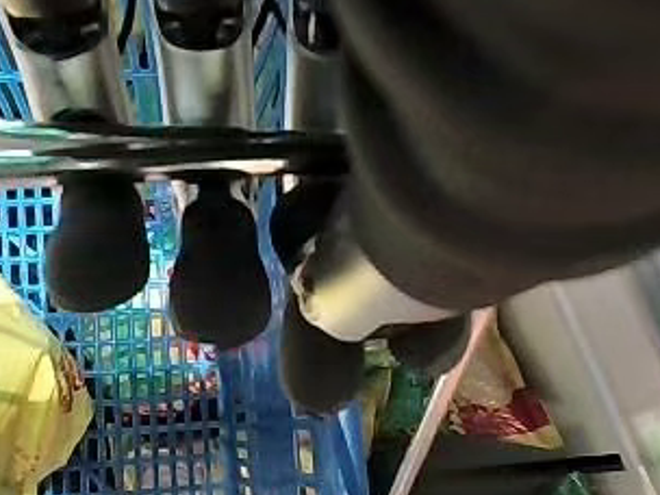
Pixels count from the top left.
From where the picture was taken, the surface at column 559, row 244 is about 2.9 inches away.
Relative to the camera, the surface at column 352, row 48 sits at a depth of 2.8 inches.
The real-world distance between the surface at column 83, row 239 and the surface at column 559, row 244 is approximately 2.8 inches.
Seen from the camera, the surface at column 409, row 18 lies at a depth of 2.5 inches.
